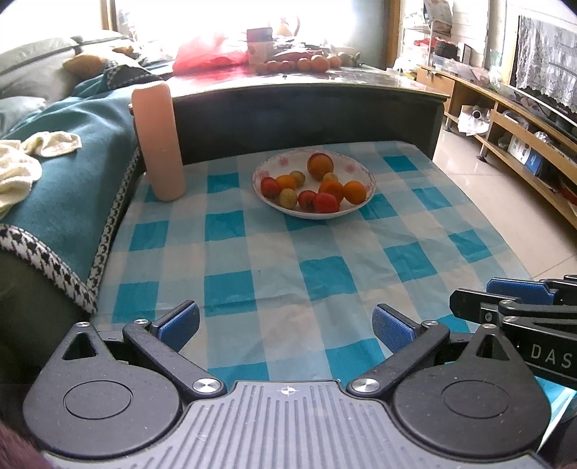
How much distance separates the camera from pixel column 220, row 167? I need it in inches.

Roughly 18.5 in.

For this image, is pixel column 329, row 331 less than 20 in away from the camera? Answer yes or no.

Yes.

Report the depth value at pixel column 173, row 255. I need it in inches.

Roughly 12.6 in.

Is pixel column 338, row 32 less than 200 in out from the lens? Answer yes or no.

Yes.

Depth check: which is nearer the camera, pixel column 328, row 221 or pixel column 436, row 284?

Pixel column 436, row 284.

